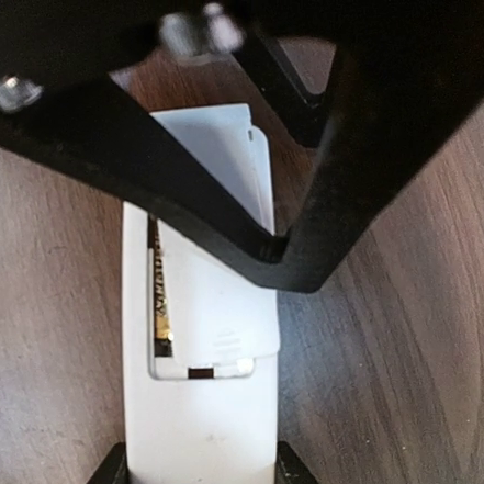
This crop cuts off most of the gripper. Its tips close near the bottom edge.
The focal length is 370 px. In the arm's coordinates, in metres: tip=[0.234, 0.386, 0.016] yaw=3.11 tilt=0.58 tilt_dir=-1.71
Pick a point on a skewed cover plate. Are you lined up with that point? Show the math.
Skewed cover plate: pixel (223, 313)
Spot straight below the gripper: (201, 460)
Offset right in the image: about 0.004 m
Offset up in the image: about 0.040 m
Image right, in the arm's axes = (cos(yaw), sin(yaw)) = (cos(3.11), sin(3.11)) = (-1.000, 0.032)
Image up, in the arm's axes = (-sin(yaw), cos(yaw)) = (-0.032, -1.000)
Move = offset right * image right + offset up * image up = 0.004 * (-1.000, 0.032) + 0.040 * (-0.032, -1.000) = (-0.005, -0.040) m
New position = tip + move = (0.234, 0.386) + (-0.005, -0.040) = (0.229, 0.346) m
Distance to move = sqrt((-0.005)^2 + (-0.040)^2) = 0.040 m
Lined up (within 0.02 m)? 0.040 >= 0.02, so no
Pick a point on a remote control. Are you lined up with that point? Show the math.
Remote control: pixel (201, 461)
Spot straight below the gripper: (201, 460)
Offset right in the image: about -0.001 m
Offset up in the image: about 0.006 m
Image right, in the arm's axes = (cos(yaw), sin(yaw)) = (cos(3.11), sin(3.11)) = (-1.000, 0.032)
Image up, in the arm's axes = (-sin(yaw), cos(yaw)) = (-0.032, -1.000)
Move = offset right * image right + offset up * image up = -0.001 * (-1.000, 0.032) + 0.006 * (-0.032, -1.000) = (0.001, -0.006) m
New position = tip + move = (0.234, 0.386) + (0.001, -0.006) = (0.235, 0.380) m
Distance to move = sqrt(0.001^2 + (-0.006)^2) = 0.006 m
Lined up (within 0.02 m)? 0.006 < 0.02, so yes
